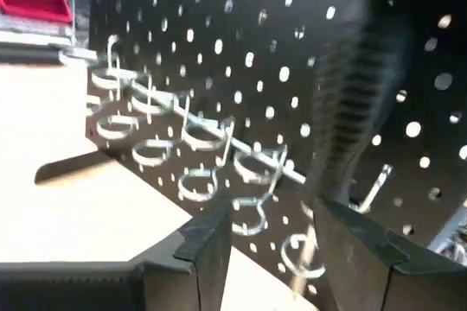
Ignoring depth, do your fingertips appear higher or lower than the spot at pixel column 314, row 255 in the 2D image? Higher.
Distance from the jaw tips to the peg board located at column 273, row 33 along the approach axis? Approximately 81 mm.
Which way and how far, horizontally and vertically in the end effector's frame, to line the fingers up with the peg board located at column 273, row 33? 6 mm right; 66 mm up.
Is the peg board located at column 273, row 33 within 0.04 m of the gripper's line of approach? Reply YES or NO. NO
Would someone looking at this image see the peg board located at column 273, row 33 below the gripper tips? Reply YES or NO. NO.
